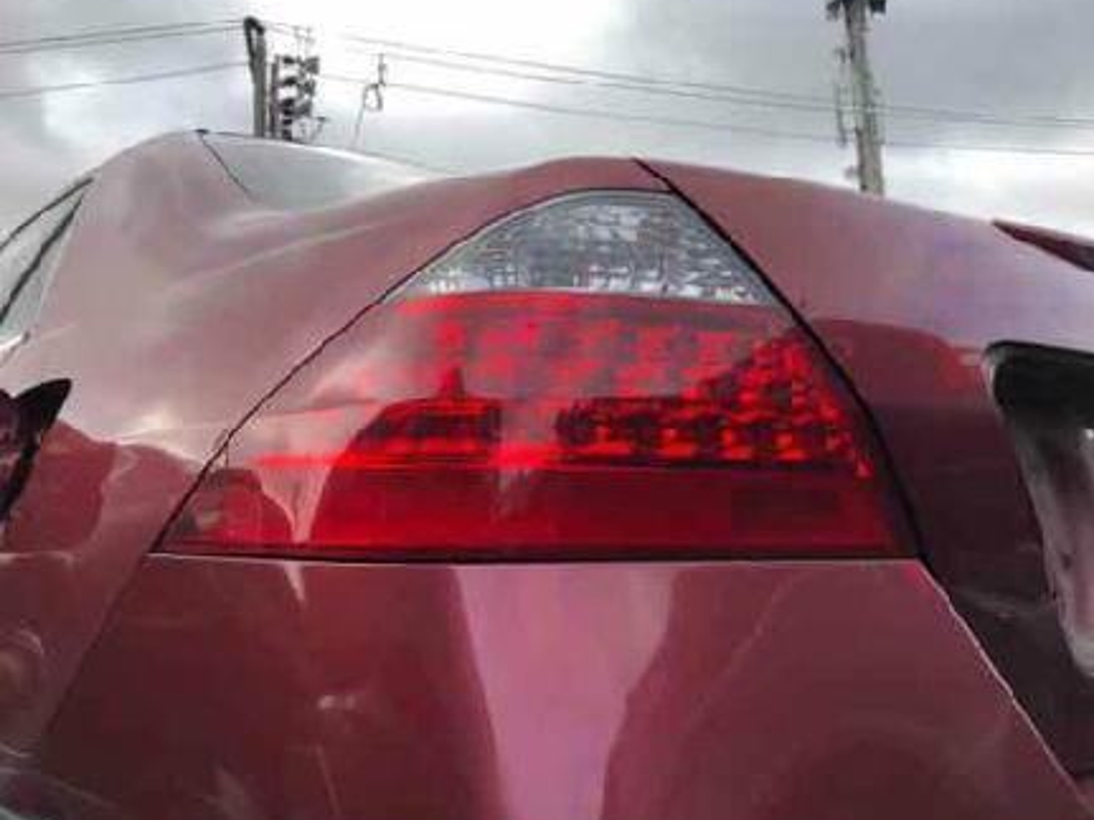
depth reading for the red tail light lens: 1117 mm
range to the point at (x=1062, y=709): 1135 mm
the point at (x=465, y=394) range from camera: 1117 mm
